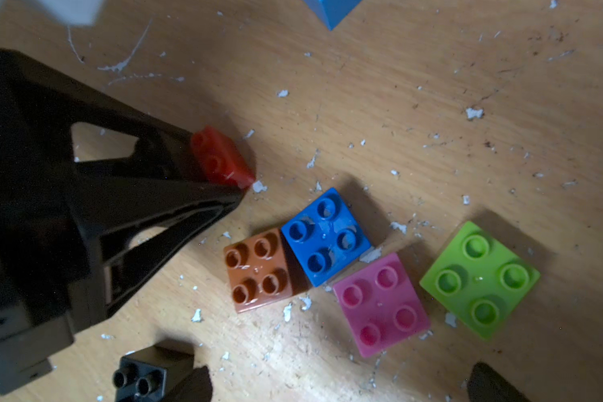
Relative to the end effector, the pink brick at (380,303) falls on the right.
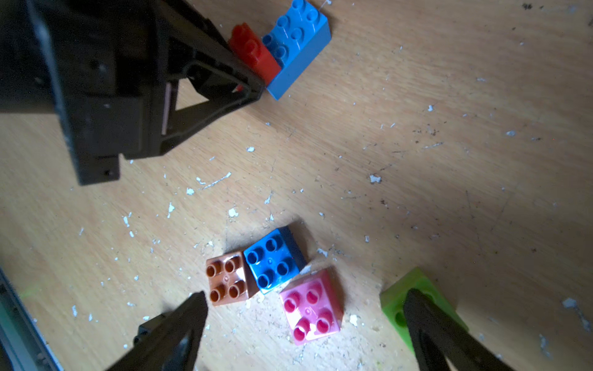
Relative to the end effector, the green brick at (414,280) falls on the right.
